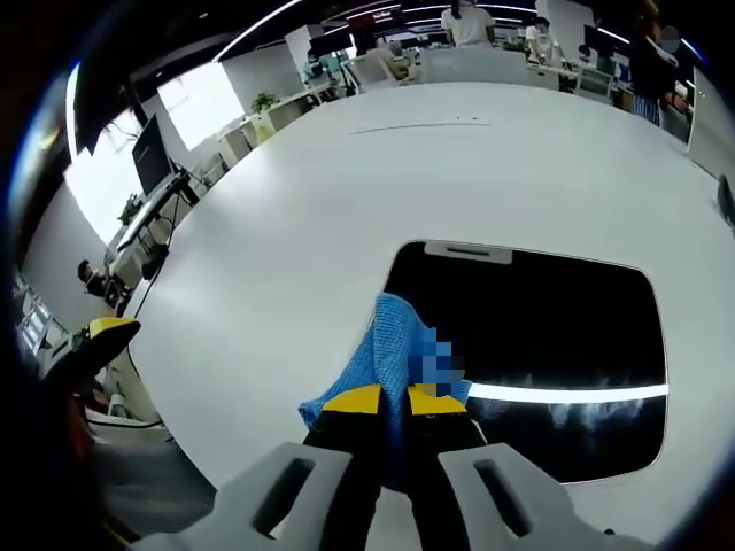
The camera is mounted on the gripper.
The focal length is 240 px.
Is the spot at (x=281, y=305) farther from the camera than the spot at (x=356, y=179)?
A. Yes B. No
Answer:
B
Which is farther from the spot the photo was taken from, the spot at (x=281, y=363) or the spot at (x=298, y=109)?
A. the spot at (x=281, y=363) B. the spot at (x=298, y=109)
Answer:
B
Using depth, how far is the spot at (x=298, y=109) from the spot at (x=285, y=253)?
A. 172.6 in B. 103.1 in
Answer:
A
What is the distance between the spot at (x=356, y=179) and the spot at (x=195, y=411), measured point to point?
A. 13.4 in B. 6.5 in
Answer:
A
